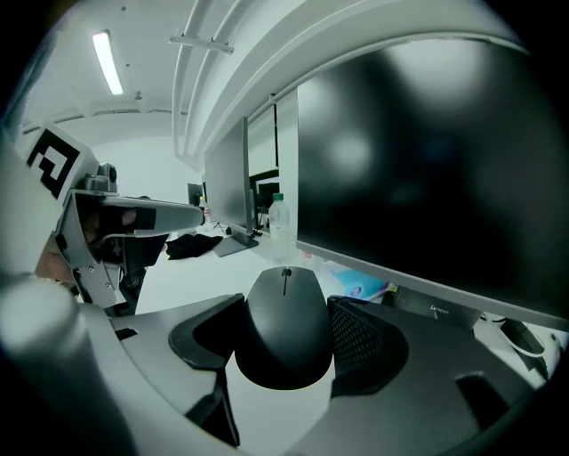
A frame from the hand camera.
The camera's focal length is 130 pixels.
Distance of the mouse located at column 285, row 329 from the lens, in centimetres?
6.4 cm
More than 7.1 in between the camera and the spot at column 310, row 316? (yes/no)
no
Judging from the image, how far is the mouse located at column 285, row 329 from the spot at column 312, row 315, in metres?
0.019 m
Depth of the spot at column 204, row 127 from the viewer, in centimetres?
139.4 cm
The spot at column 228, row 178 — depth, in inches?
16.0 in
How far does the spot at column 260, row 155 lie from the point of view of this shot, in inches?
43.7 in
